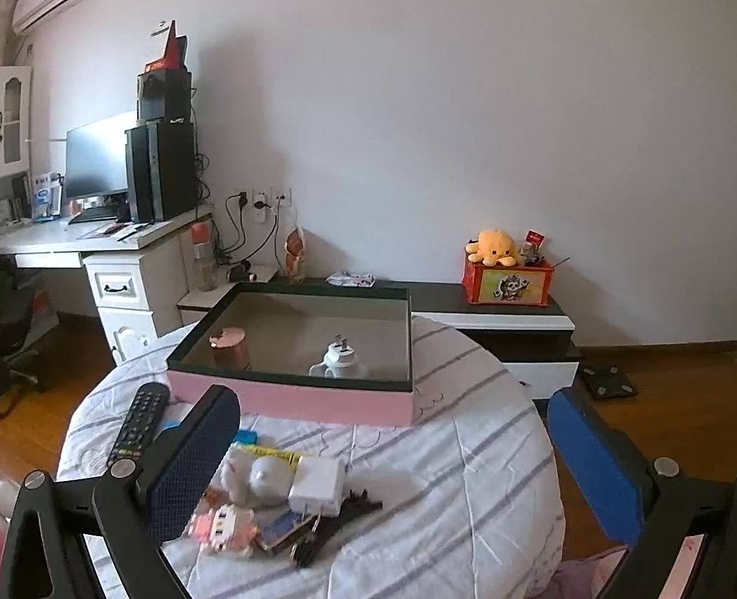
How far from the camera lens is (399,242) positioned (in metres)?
1.477

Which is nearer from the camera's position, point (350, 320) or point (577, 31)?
point (350, 320)

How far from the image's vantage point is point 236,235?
1501 mm

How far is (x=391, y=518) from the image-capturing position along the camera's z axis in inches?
10.37

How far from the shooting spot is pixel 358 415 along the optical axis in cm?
36.6

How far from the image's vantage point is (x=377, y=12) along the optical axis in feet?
3.641

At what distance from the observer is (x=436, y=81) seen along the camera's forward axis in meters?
1.211

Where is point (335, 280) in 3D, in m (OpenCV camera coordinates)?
(-0.133, -0.076, 1.490)

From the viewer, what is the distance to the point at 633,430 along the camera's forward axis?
1.154 metres

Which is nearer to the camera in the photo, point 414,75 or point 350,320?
point 350,320

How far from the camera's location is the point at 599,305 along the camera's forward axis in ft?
4.968

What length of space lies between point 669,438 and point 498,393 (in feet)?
4.432

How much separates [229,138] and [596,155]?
154.2 cm

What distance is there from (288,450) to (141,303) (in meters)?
1.019

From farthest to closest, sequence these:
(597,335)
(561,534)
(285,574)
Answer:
(597,335) → (561,534) → (285,574)

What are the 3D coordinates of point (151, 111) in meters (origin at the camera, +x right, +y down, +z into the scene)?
(-0.810, -0.674, 1.056)

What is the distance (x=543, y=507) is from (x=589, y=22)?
1.723 meters

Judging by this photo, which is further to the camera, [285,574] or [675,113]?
[675,113]

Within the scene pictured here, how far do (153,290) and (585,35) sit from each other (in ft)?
6.374

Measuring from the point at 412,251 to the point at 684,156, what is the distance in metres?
1.433

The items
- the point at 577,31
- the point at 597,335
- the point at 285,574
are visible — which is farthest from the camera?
the point at 597,335

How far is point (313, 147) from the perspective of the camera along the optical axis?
4.423 ft

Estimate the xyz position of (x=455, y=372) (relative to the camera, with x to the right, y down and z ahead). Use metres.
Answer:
(0.108, 0.093, 0.448)
